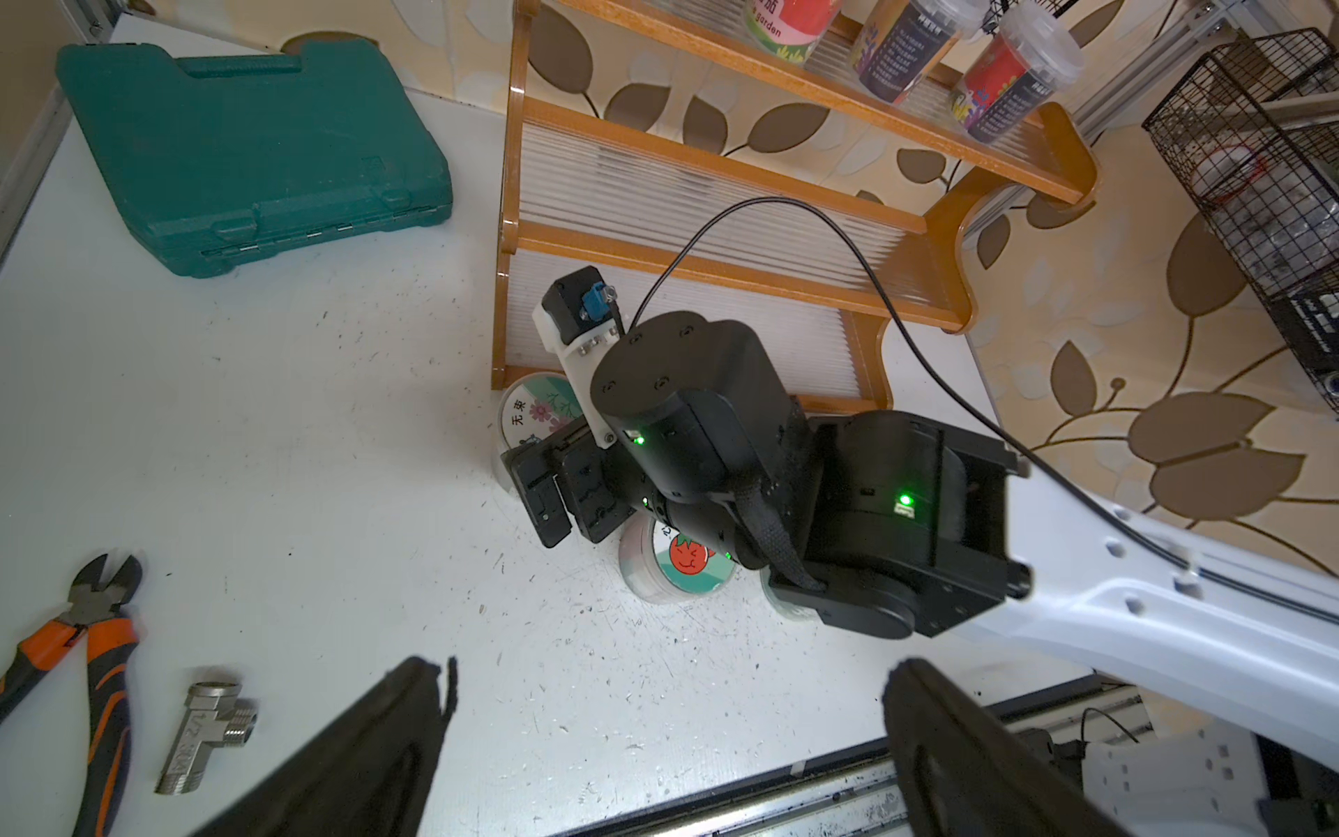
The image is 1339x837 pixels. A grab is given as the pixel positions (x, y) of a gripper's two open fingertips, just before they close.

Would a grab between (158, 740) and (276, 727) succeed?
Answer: Yes

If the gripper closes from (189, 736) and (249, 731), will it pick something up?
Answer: No

